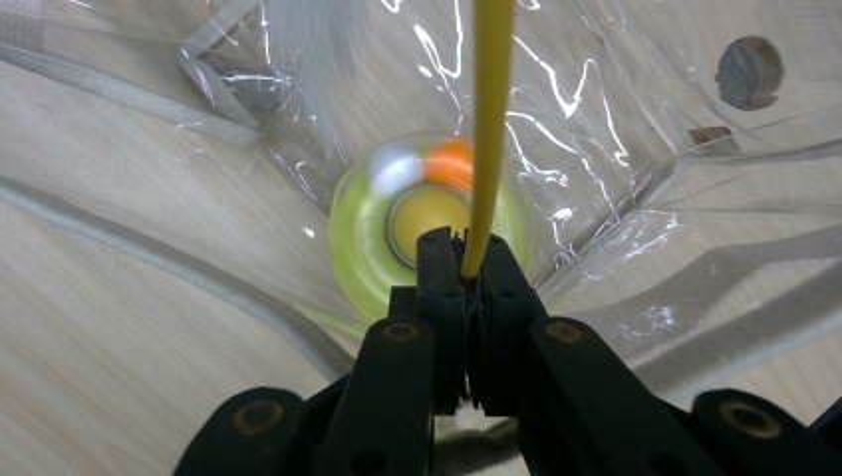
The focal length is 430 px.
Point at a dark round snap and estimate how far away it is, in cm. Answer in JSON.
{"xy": [747, 74], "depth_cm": 28.0}
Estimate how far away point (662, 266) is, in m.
0.289
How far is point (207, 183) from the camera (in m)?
0.238
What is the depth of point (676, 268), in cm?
29.1
